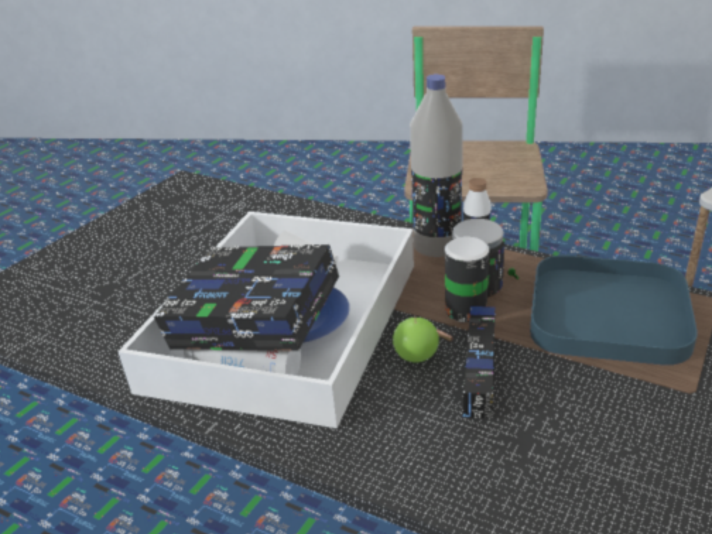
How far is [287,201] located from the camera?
150.4cm

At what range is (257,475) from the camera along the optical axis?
189.4cm

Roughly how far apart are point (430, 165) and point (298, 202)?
15.41 inches

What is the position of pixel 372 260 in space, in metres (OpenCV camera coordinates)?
(0.029, -0.011, 1.272)

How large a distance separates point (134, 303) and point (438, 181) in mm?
540

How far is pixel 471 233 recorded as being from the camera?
1129mm

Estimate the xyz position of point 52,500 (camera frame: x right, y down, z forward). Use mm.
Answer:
(-756, 588, 1886)

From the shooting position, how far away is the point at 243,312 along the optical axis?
96.1 centimetres

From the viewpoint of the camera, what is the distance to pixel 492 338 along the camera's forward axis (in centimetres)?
100.3

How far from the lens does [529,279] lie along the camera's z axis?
1.200m

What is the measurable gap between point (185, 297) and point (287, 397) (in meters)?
0.213

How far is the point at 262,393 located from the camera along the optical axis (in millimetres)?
950

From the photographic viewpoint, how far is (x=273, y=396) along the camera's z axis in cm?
94.7

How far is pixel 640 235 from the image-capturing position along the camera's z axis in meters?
2.766

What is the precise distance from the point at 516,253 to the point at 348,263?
0.301 metres

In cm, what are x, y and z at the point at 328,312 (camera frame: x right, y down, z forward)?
(-4.3, 7.3, 114.6)

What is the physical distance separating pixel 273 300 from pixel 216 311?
77 mm

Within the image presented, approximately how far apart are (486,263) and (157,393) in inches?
19.71
